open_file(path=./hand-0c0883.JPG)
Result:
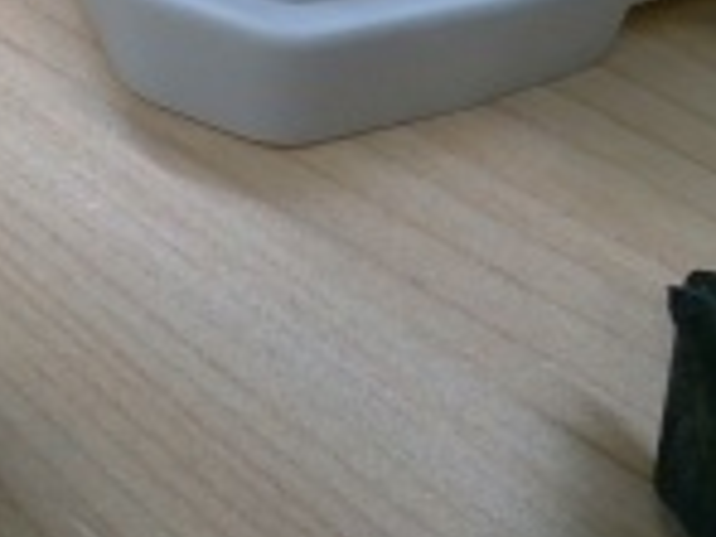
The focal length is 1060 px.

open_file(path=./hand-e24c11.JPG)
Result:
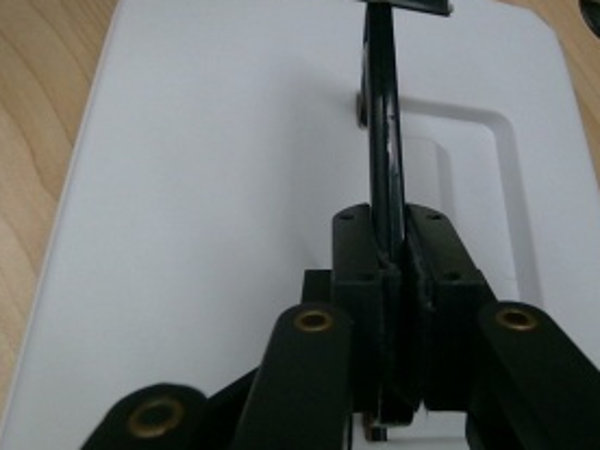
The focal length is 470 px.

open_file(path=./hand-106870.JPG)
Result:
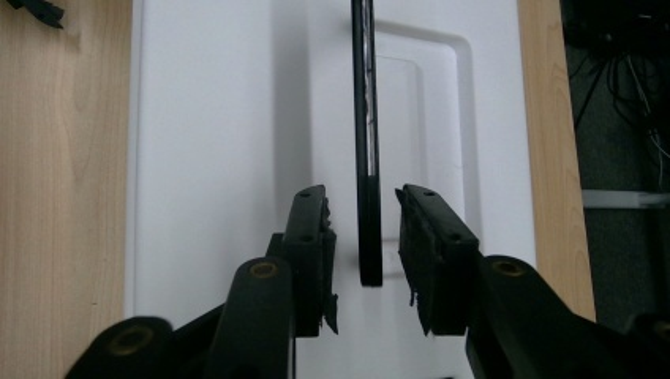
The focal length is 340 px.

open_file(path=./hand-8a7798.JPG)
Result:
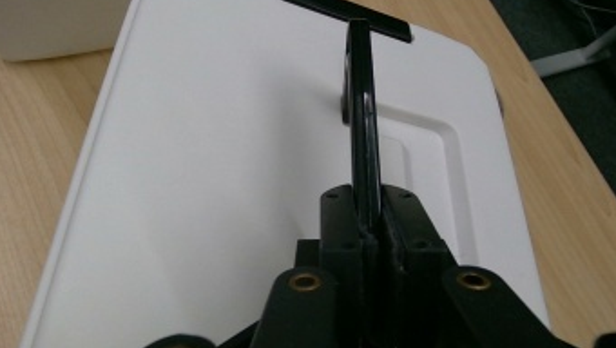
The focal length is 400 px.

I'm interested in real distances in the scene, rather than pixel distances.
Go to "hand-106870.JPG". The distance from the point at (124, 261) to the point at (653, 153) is 1892 mm.
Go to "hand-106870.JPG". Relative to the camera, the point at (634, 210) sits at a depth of 1346 mm.
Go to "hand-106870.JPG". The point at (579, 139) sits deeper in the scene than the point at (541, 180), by 921 mm.
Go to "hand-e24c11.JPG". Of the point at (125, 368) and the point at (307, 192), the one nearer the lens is the point at (125, 368).
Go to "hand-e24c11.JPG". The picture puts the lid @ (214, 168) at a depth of 160 mm.
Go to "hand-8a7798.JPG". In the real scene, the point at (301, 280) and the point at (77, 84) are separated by 245 mm, point to point.
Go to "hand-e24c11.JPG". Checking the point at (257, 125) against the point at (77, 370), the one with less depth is the point at (77, 370).
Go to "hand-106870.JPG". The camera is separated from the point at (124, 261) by 237 mm.
